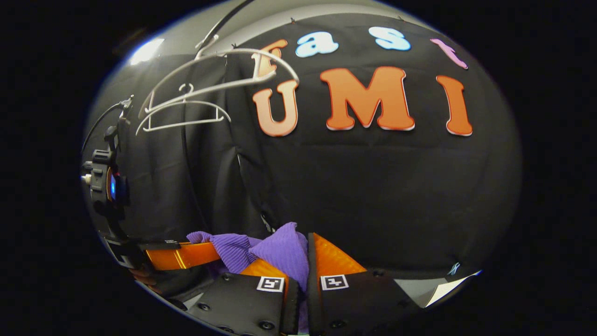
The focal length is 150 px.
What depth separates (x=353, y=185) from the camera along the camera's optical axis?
0.652 metres

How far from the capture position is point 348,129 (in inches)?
22.73

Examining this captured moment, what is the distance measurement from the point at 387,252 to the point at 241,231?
1.076 metres

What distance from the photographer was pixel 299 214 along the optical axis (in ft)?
2.940

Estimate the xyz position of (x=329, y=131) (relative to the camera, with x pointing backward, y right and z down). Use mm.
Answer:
(-625, 133, -200)

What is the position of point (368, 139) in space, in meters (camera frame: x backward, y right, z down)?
(-0.552, 0.279, -0.147)

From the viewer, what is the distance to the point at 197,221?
2.404 ft

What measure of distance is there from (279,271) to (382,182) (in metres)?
0.622

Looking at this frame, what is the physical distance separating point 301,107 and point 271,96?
8.24 inches

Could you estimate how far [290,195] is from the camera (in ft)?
2.883

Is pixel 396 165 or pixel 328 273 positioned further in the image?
pixel 396 165

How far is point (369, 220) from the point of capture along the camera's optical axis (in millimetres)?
654

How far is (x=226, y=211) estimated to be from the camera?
0.992 m

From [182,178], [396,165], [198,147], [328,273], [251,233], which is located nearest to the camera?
[328,273]

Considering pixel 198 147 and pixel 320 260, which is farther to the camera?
pixel 198 147

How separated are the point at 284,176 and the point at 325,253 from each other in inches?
30.11

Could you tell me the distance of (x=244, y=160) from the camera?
3.406ft

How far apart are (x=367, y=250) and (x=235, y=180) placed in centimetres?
105.6

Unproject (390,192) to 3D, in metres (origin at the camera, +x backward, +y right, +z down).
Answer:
(-0.567, 0.398, 0.105)

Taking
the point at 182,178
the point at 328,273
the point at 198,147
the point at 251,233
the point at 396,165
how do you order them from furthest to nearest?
the point at 251,233
the point at 198,147
the point at 182,178
the point at 396,165
the point at 328,273

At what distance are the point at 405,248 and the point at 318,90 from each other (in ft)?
3.429

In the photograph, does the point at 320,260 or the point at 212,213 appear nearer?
the point at 320,260

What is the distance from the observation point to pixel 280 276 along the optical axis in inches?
2.73
